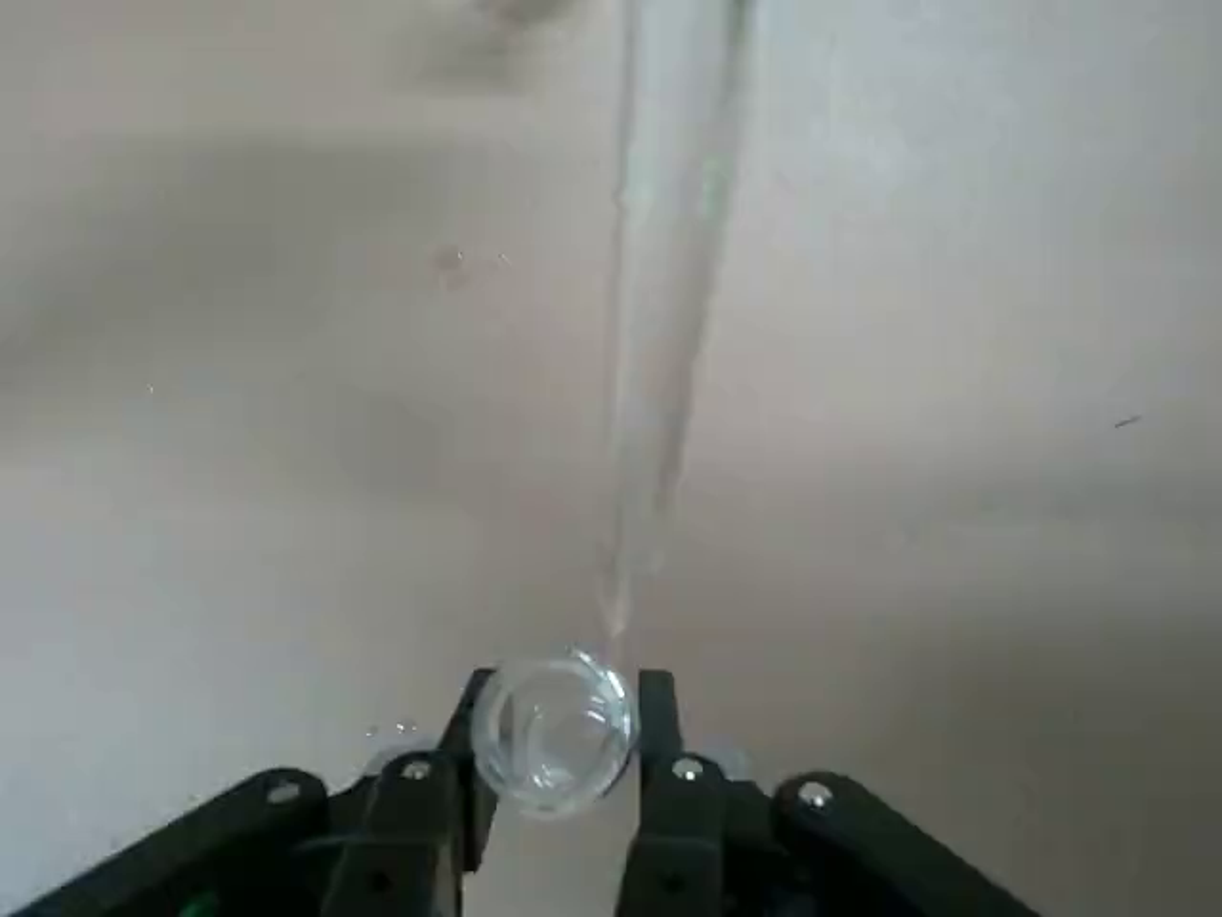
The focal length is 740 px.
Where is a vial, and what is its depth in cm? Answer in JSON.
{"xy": [556, 730], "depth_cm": 13.2}
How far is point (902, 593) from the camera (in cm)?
29.9
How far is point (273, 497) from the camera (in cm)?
30.9
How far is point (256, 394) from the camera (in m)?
0.316
